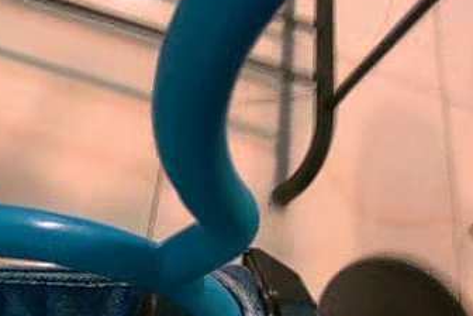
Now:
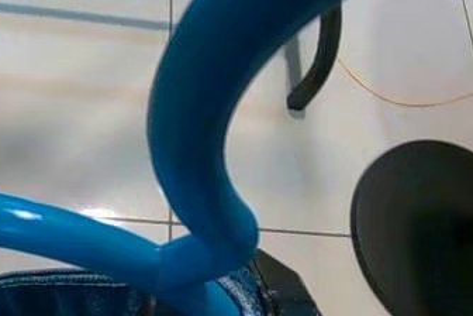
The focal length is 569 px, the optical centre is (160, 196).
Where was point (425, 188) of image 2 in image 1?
[388, 303]
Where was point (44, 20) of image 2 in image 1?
[53, 78]
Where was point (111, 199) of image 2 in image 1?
hidden
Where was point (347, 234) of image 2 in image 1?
out of view
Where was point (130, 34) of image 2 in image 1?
[132, 106]
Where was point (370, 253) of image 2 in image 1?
out of view
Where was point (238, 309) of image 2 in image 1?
on the gripper
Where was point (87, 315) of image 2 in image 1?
moved
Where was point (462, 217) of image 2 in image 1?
out of view
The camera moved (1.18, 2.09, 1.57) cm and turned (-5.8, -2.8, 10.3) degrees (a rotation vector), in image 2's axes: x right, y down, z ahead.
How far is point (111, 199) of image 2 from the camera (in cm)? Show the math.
Same point in image 1: hidden, so can't triangulate
Estimated depth ≈ 73.7 cm
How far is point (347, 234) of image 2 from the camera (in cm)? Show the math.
Same point in image 1: out of view, so can't triangulate
Estimated depth ≈ 79.1 cm
